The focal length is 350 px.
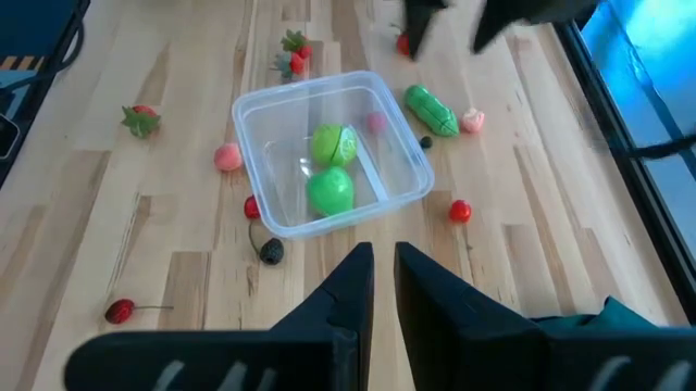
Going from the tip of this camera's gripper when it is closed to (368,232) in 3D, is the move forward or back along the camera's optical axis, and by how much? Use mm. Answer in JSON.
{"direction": "forward", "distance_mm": 276}

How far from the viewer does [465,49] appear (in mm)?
534

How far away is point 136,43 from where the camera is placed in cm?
47.2

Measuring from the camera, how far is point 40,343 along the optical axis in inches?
12.08

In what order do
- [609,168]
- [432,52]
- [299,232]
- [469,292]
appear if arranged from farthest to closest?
[432,52], [609,168], [299,232], [469,292]

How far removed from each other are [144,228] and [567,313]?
17.65 inches

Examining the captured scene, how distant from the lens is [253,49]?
0.48 meters

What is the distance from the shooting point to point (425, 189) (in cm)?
35.6

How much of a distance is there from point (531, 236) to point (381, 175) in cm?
18.6

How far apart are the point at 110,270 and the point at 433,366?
36.9 cm

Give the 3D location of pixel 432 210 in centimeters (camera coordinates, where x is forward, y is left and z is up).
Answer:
(40.5, -9.3, -1.5)

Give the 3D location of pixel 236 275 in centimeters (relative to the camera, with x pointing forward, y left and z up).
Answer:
(35.0, 11.4, -7.8)

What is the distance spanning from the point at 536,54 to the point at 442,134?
0.24m

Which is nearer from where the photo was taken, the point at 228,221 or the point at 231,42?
the point at 228,221

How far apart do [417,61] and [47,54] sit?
493 mm

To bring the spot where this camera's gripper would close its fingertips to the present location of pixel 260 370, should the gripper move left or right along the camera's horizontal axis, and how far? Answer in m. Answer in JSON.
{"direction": "left", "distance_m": 0.020}

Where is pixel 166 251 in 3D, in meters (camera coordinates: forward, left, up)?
(0.353, 0.185, -0.055)

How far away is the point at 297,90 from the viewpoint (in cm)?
38.4

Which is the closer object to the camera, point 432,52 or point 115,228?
point 115,228

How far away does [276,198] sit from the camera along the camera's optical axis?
39.0cm

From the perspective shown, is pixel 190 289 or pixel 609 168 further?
pixel 609 168

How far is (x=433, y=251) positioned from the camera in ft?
1.25

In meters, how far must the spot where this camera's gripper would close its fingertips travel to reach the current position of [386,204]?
0.23

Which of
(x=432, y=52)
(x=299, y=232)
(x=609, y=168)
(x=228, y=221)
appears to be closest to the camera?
(x=299, y=232)

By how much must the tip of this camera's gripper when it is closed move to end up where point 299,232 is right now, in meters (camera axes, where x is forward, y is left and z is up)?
(0.219, 0.058, -0.015)

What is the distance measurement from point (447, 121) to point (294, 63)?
215 millimetres

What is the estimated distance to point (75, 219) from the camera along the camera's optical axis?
357 mm
